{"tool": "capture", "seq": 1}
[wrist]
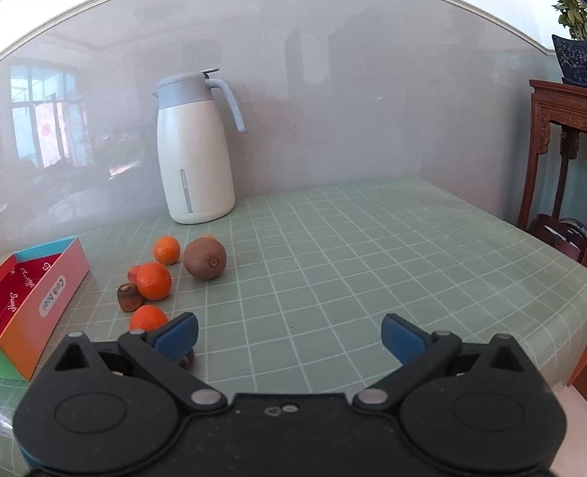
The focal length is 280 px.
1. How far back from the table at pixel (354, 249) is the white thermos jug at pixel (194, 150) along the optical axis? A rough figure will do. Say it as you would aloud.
Seven centimetres
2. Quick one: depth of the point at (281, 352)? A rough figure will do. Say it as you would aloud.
Twenty-one centimetres
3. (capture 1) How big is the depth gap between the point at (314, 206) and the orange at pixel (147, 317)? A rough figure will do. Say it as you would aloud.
Twenty-nine centimetres
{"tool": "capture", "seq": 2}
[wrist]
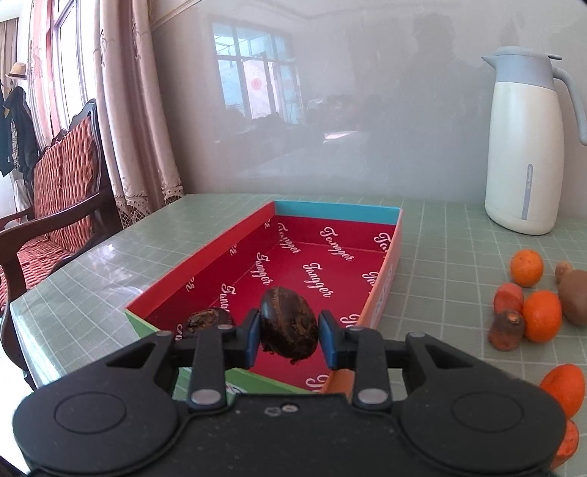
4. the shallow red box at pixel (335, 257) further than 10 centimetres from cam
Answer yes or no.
Yes
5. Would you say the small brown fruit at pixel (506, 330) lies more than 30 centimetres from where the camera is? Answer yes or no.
No
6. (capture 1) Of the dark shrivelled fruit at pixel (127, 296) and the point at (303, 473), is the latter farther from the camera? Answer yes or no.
No
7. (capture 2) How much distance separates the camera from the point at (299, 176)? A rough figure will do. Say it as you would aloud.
Fifty-eight centimetres
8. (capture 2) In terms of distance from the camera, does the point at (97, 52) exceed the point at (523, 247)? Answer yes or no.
Yes
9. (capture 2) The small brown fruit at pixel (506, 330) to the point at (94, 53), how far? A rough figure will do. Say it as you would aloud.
Ninety-seven centimetres
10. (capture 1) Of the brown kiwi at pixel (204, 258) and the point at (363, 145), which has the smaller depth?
The brown kiwi at pixel (204, 258)
